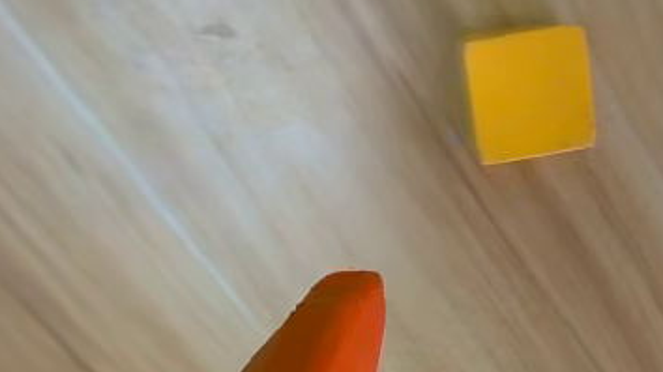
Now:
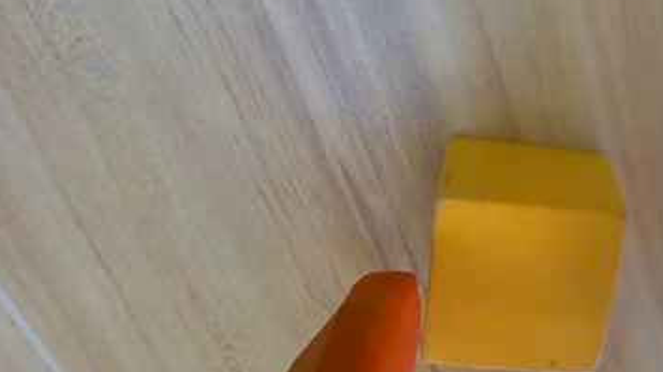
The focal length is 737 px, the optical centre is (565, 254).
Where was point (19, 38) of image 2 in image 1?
[168, 22]
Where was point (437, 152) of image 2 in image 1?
[456, 42]
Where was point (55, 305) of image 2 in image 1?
[210, 221]
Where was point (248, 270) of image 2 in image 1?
[342, 161]
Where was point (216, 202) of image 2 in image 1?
[313, 113]
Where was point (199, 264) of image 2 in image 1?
[308, 164]
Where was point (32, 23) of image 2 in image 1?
[176, 9]
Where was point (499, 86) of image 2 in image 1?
out of view
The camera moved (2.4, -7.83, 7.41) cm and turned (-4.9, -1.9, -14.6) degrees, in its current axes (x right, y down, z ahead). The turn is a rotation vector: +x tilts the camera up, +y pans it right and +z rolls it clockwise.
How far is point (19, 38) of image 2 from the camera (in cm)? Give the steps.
Same point in image 1: (168, 22)
Lens distortion: too large to triangulate
Depth ≈ 16.0 cm
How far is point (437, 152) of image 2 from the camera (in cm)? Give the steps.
Same point in image 1: (456, 42)
Lens distortion: small
Without the rotation = (456, 42) rotated by (4.9, 1.9, 14.6) degrees = (544, -45)
Disparity in y = -45 - 152 = -197 px
Pixels from centre = -45 - 254 = -299 px
Depth = (focal length · move down - pixels from centre · move ahead) / disparity = (737 · (-7.83) - (-299) · 7.41) / (-197) = (-5770.71 - (-2215.59)) / (-197) = -3555.12 / (-197) = 18.0 cm
